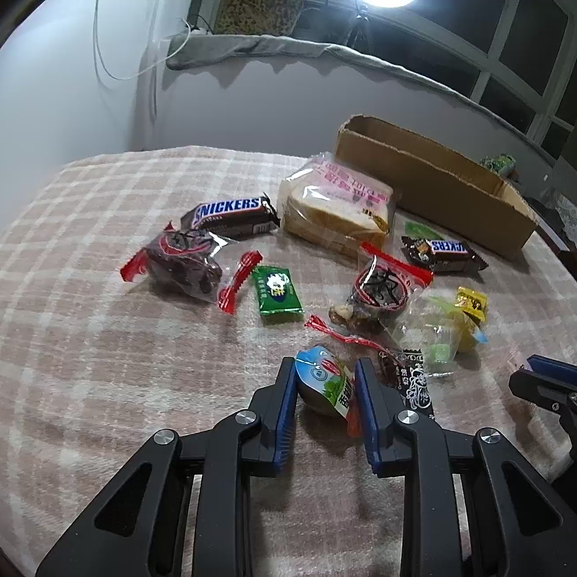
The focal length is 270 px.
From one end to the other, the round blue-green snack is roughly 31 mm.
